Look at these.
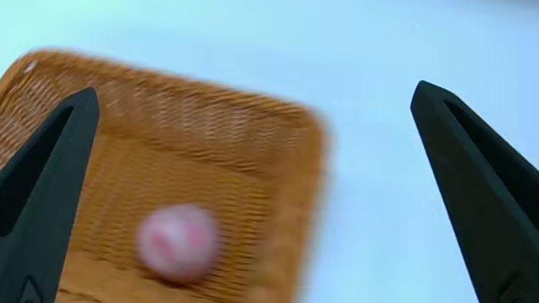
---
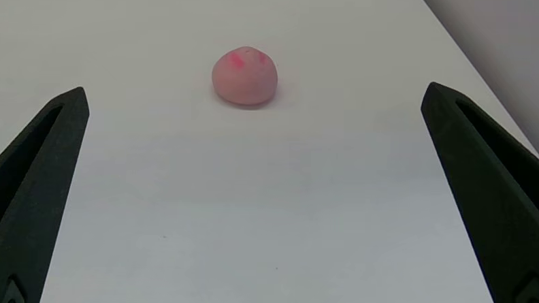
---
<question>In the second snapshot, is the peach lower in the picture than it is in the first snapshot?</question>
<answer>no</answer>
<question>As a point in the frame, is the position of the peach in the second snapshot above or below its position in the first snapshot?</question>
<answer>above</answer>
